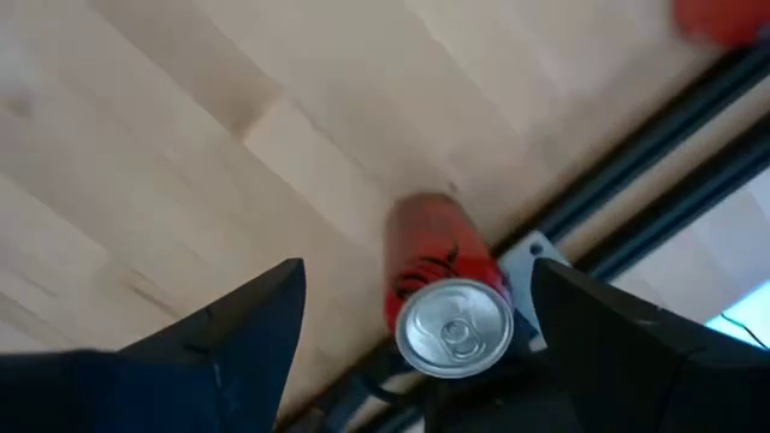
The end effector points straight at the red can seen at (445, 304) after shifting 1.6 centimetres right and 3.9 centimetres down.
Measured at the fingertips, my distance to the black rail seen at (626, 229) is 24.1 centimetres.
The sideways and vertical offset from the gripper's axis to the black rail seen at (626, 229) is 16.6 centimetres right and 5.3 centimetres down.
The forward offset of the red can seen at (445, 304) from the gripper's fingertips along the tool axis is 4.8 centimetres.
